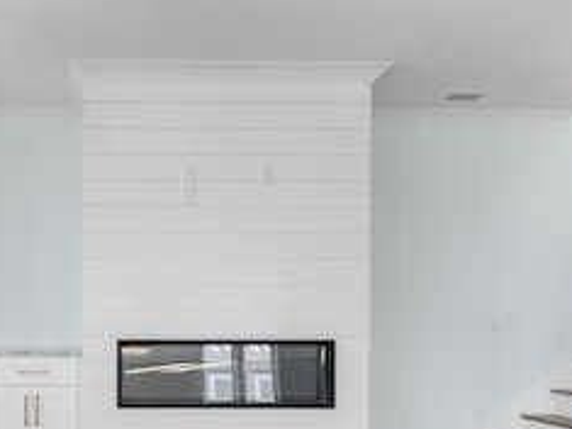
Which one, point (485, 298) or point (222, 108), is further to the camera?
point (485, 298)

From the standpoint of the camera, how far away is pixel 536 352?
6.21m

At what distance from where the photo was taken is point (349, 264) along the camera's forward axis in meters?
5.00

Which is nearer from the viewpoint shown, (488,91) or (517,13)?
(517,13)

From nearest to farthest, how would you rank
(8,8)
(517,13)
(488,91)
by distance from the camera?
(8,8) → (517,13) → (488,91)

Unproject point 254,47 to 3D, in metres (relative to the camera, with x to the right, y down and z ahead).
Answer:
(-0.21, -0.93, 4.57)

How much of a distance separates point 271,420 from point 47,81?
2602mm

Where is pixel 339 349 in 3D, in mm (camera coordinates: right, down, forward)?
(316, 853, 4887)

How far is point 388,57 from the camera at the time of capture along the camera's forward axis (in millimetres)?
4923

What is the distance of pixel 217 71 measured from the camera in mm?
4836

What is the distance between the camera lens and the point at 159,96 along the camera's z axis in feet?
15.8

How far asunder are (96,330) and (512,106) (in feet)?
11.5

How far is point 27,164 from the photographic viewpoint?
5.44 metres

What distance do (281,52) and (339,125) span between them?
648mm

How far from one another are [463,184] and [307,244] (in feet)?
5.86

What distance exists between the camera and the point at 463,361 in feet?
19.8

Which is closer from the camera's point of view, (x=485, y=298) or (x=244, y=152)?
(x=244, y=152)

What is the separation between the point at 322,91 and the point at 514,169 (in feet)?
6.58

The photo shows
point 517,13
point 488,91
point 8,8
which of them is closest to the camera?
point 8,8

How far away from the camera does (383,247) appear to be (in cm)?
607

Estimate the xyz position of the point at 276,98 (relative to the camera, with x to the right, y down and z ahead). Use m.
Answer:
(-0.09, -0.70, 4.99)

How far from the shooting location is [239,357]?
4.76m

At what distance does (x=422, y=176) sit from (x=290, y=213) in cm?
160
